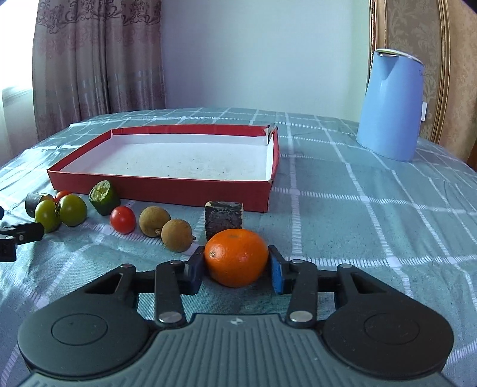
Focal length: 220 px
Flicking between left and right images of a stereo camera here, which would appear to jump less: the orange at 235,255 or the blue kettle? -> The blue kettle.
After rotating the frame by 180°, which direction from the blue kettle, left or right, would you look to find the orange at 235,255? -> Right.
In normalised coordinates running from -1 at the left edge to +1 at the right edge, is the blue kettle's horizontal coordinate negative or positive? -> Positive.
